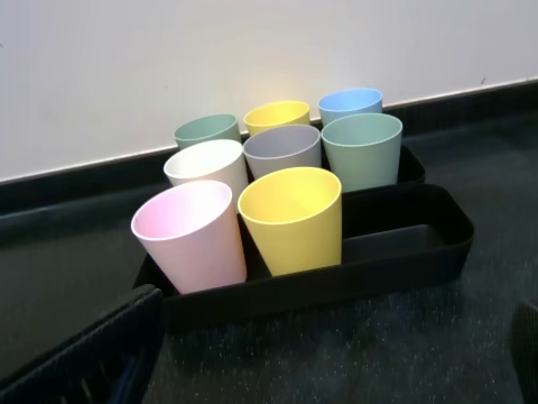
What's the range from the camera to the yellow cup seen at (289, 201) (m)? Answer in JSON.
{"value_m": 0.293}

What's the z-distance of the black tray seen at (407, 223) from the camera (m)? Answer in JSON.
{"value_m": 0.332}

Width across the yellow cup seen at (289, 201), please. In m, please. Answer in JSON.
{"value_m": 0.065}

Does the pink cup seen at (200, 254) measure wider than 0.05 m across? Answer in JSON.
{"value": true}

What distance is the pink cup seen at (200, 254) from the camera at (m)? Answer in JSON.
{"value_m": 0.253}

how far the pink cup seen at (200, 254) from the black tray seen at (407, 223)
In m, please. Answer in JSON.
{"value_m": 0.183}

